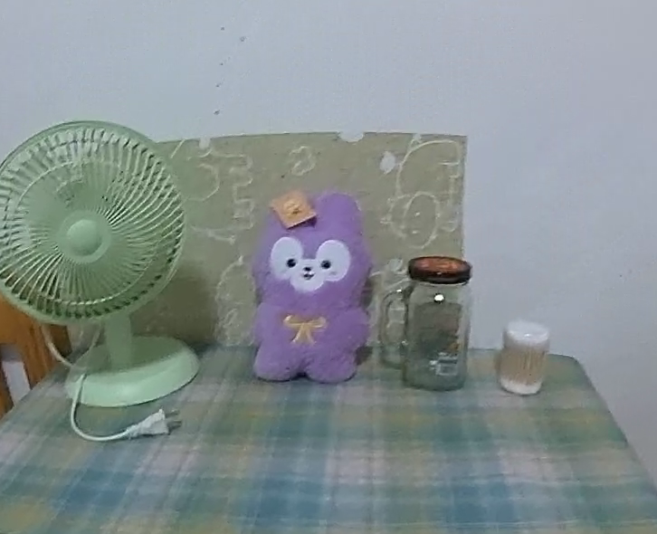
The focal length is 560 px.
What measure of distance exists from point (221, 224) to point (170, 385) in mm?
219

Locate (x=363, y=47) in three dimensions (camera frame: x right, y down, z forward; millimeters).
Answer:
(47, -272, 649)

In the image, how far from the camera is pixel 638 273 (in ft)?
2.267

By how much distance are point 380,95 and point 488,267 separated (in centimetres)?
25.5

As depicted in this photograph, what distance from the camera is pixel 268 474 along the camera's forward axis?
47.5cm

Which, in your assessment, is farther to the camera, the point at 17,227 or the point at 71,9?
the point at 71,9

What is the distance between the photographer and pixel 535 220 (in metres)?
0.688

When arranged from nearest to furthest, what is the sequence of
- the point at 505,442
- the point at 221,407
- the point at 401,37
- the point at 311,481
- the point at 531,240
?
1. the point at 311,481
2. the point at 505,442
3. the point at 221,407
4. the point at 401,37
5. the point at 531,240

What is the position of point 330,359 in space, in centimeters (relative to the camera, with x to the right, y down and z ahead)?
(0.3, 10.7, 63.8)

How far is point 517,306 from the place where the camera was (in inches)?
28.29

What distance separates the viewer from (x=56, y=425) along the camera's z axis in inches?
21.89

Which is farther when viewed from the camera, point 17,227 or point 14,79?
point 14,79

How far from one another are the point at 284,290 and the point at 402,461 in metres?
0.242

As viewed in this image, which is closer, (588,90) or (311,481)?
(311,481)

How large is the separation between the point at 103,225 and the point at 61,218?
4.4 centimetres

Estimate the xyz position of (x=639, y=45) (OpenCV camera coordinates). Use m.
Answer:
(0.405, -0.313, 0.613)

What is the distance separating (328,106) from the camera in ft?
2.207

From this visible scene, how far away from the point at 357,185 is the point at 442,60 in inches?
7.66

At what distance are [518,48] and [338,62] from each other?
0.731 feet

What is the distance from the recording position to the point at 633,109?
2.091ft

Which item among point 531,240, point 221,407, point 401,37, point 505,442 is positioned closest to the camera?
point 505,442

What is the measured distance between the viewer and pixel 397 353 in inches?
28.42

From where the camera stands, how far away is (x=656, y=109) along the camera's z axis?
2.075ft
